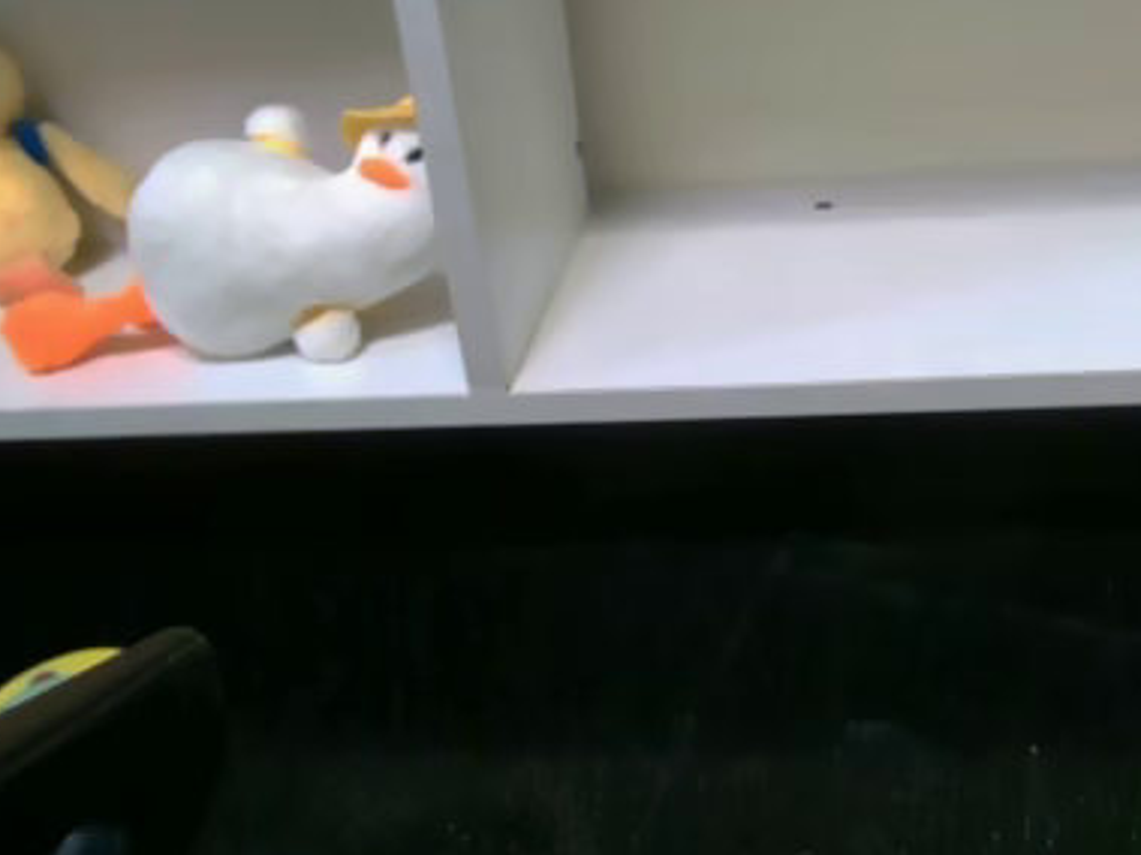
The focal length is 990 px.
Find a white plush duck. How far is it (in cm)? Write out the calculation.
Position in the image: (281, 242)
Opposite edges: (212, 142), (221, 355)
Apparent size = sqrt((221 - 212)**2 + (355 - 142)**2) = 213 px
Actual size ~ 7.5 cm
Distance = focal length * actual size / apparent size = 990 * 7.5 / 213 = 34.9 cm
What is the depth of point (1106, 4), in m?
0.45
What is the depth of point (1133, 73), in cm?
46.2
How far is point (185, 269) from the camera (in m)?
0.34
